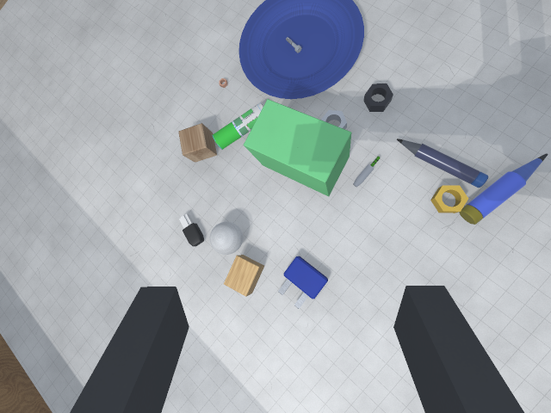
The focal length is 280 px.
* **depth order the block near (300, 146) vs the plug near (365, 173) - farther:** the plug
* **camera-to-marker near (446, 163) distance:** 0.277 m
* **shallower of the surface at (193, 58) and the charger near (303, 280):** the charger near (303, 280)
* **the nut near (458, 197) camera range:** 0.275 m
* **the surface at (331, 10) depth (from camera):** 0.333 m
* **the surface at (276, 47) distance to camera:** 0.349 m
